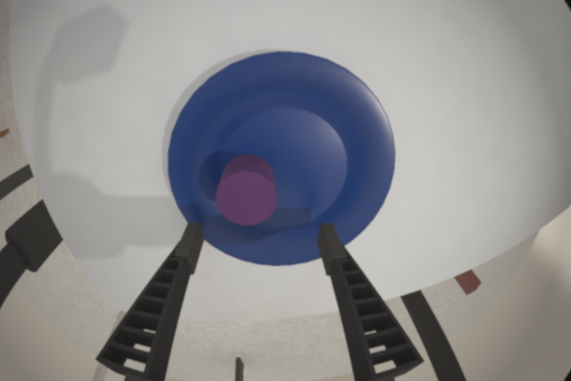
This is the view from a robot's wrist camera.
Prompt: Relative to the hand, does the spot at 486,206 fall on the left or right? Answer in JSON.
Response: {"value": "right"}

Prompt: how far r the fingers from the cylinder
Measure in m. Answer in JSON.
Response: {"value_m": 0.042}

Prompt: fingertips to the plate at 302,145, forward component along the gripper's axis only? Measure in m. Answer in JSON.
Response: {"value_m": 0.024}

